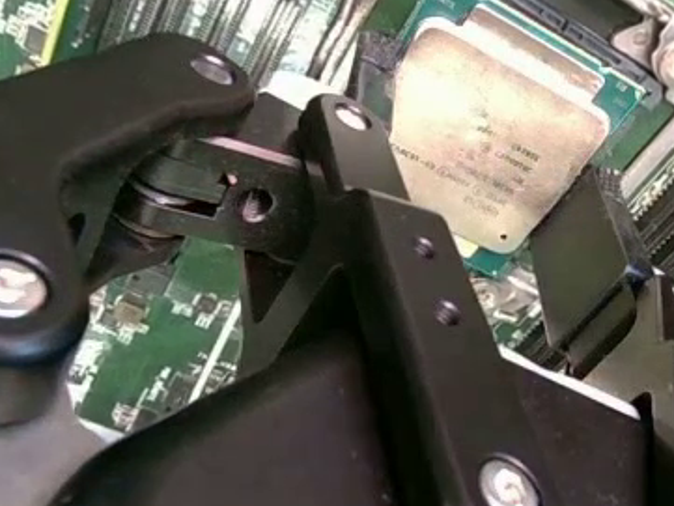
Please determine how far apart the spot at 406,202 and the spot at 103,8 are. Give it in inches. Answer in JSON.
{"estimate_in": 3.2}
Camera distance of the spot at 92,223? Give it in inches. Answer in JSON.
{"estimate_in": 3.7}
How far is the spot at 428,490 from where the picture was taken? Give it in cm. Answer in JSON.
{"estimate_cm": 6.4}
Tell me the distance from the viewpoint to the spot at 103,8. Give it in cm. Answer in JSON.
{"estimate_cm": 14.5}
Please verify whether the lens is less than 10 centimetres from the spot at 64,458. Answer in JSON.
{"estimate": true}
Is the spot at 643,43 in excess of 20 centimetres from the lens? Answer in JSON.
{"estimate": false}
